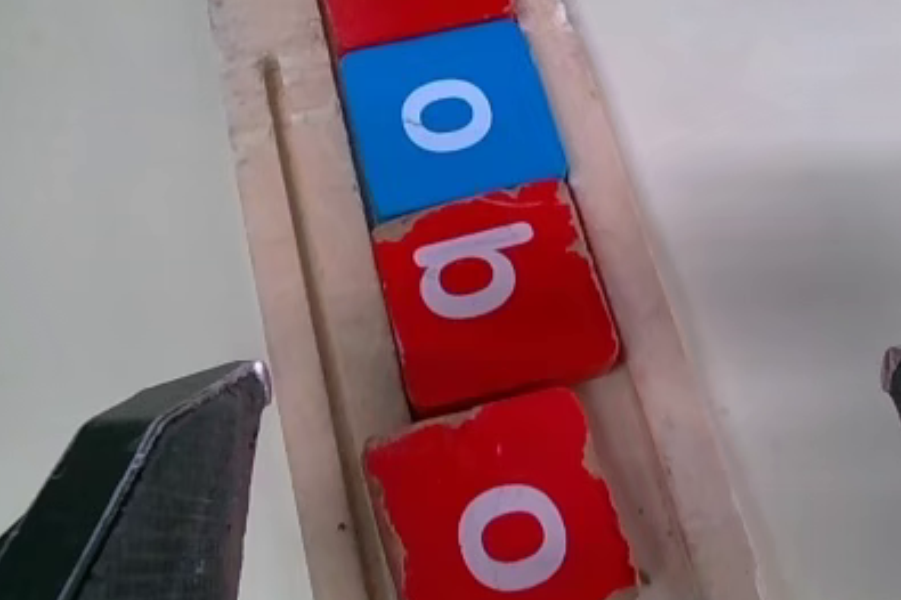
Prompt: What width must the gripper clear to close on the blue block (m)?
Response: 0.032m

